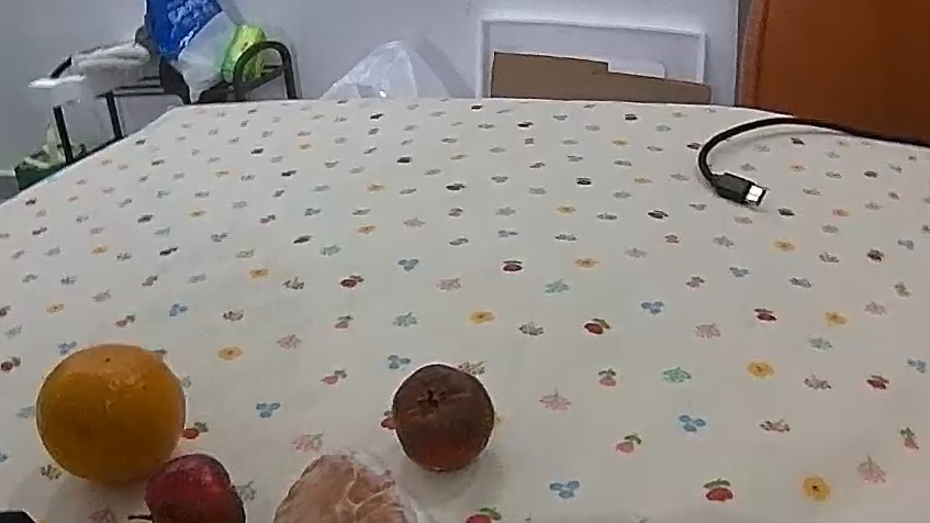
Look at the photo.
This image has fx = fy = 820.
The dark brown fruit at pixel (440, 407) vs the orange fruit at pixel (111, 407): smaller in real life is the dark brown fruit.
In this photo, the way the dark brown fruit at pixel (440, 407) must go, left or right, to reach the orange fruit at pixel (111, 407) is left.
